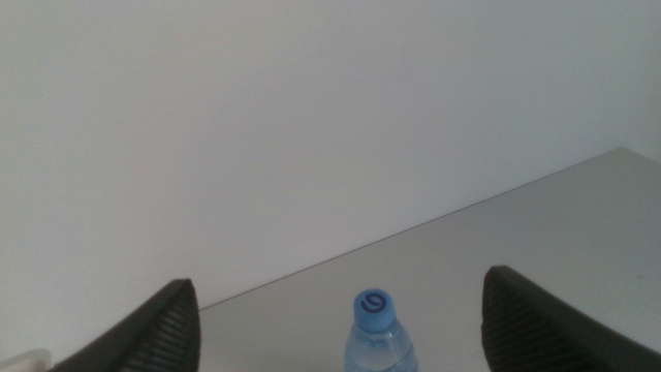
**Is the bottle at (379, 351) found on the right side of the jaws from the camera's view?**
Yep

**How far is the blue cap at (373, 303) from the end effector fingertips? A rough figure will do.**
25 cm

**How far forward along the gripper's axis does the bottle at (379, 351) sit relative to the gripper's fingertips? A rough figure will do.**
20 cm

